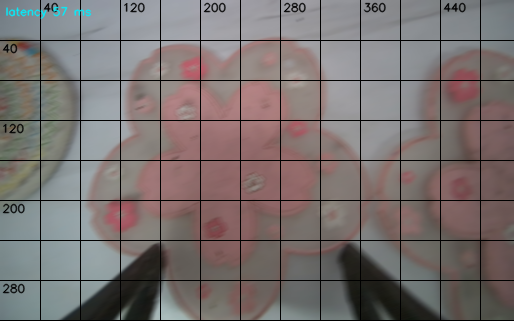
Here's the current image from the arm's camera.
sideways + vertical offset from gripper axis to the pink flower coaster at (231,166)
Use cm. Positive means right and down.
-1.0, -3.3
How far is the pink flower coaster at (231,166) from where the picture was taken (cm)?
10.4
